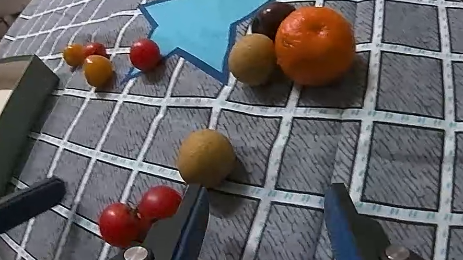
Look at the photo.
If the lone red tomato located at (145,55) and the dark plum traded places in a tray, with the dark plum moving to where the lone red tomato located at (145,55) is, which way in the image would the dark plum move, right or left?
Left
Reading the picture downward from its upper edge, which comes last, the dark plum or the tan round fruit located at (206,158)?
The tan round fruit
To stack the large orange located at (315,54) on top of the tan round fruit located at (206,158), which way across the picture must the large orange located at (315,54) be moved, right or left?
Left
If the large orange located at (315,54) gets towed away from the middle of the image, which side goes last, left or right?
Left
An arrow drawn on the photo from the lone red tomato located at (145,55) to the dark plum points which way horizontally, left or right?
Right
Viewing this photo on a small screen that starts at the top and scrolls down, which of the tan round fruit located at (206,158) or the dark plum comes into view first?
The dark plum
